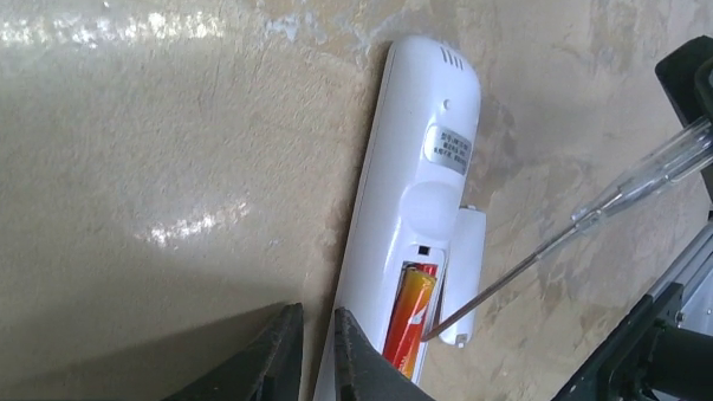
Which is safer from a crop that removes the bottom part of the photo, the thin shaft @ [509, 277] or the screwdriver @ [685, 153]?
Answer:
the screwdriver
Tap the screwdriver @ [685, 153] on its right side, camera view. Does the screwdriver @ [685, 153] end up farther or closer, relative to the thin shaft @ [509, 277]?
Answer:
closer
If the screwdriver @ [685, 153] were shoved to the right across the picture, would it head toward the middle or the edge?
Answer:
the edge
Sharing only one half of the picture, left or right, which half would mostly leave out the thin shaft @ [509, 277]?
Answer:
left
